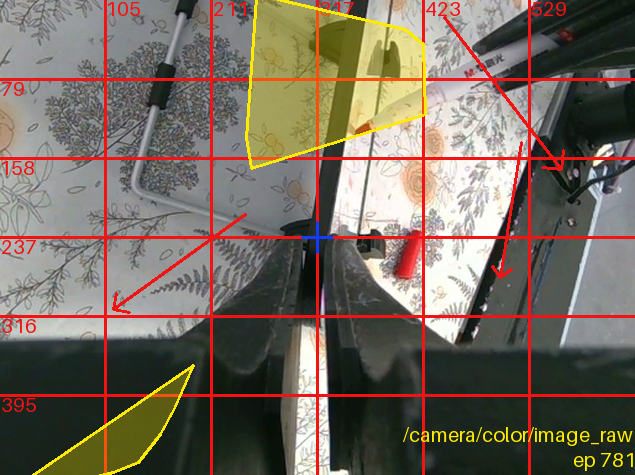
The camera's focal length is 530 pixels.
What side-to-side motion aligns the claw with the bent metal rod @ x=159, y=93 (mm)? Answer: Left 95 mm
